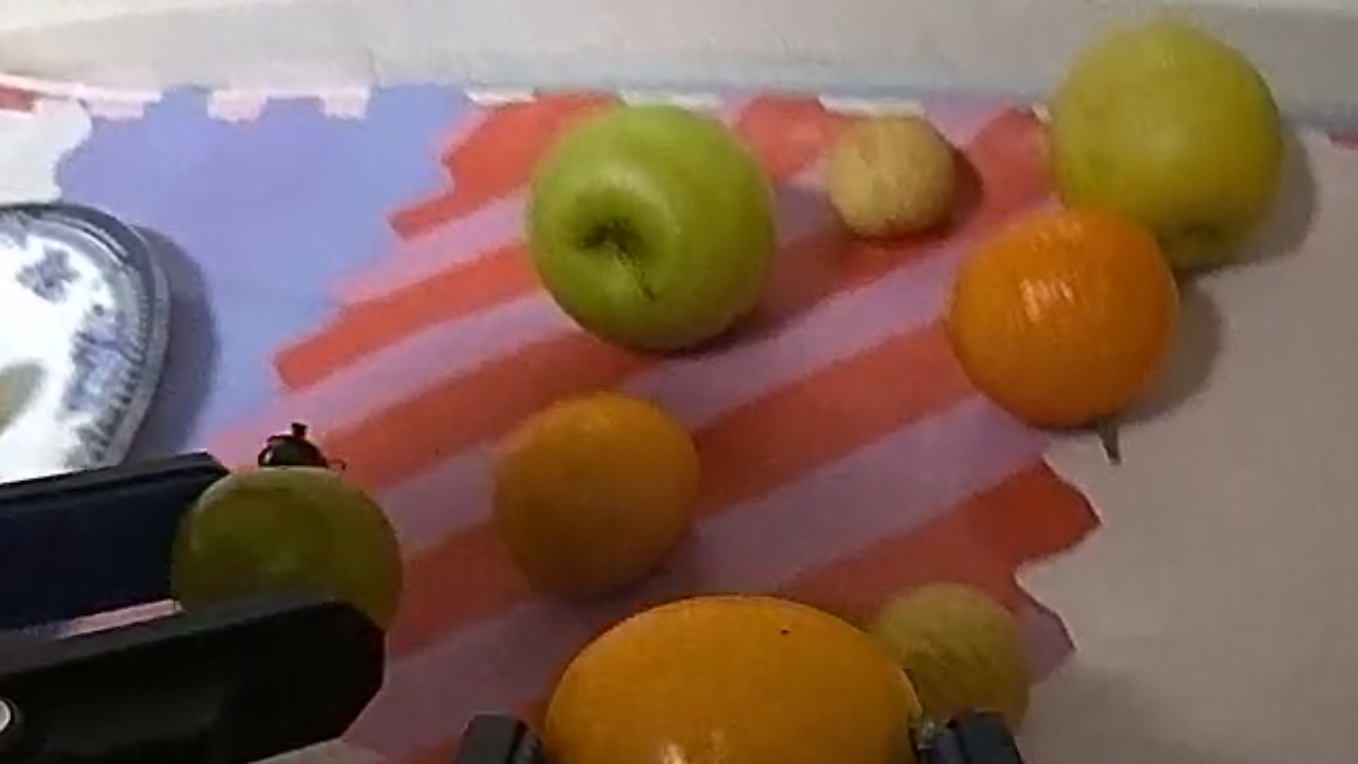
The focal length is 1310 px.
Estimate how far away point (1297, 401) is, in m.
0.226
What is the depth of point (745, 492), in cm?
23.4
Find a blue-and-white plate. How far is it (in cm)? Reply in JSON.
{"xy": [51, 293], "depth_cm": 31.2}
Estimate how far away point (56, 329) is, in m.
0.300
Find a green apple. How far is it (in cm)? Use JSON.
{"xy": [650, 208], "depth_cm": 23.9}
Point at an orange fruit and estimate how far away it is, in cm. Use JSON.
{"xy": [732, 741], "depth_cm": 11.0}
